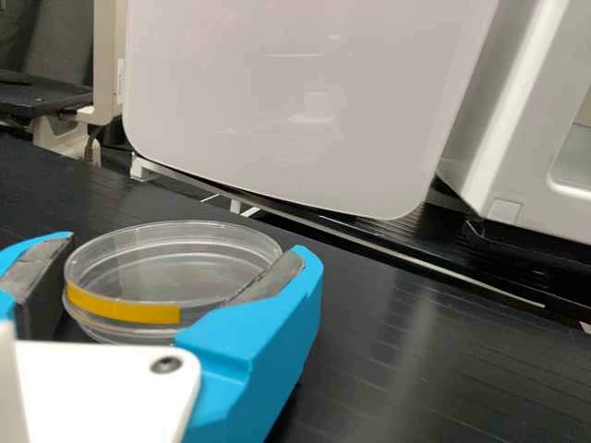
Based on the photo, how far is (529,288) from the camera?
0.285 m

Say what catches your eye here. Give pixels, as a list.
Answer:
- dish (171, 263)

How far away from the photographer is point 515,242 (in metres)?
0.292

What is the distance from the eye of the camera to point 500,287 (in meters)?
0.291

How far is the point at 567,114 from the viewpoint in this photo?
0.800ft

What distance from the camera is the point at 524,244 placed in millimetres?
291

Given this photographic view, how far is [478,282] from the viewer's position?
0.293 metres

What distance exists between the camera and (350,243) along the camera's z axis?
32.7 centimetres
